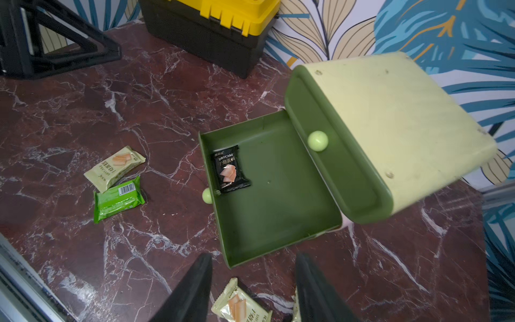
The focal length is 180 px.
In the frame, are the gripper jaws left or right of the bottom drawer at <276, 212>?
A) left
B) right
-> A) left
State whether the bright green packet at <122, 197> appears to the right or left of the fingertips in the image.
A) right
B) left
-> B) left
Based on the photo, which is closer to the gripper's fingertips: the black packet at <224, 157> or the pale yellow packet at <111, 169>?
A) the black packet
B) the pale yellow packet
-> A) the black packet
